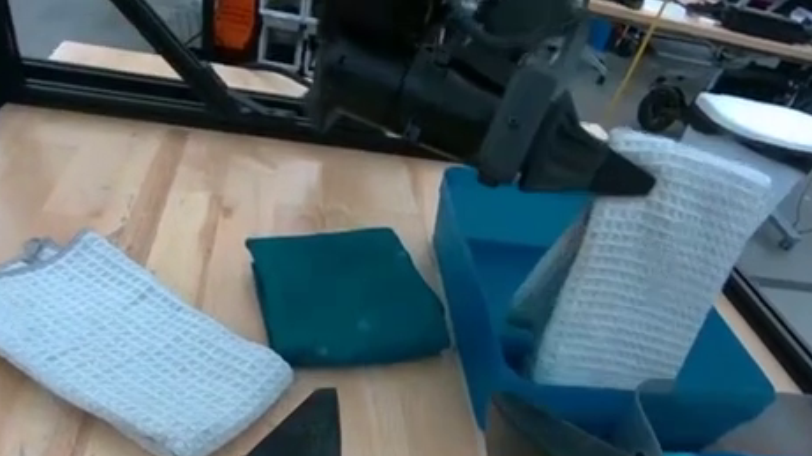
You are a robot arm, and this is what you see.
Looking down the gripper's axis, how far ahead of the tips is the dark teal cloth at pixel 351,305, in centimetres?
29.2 centimetres
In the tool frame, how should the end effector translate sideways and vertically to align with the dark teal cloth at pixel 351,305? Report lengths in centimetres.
Left 2.3 centimetres, down 8.2 centimetres
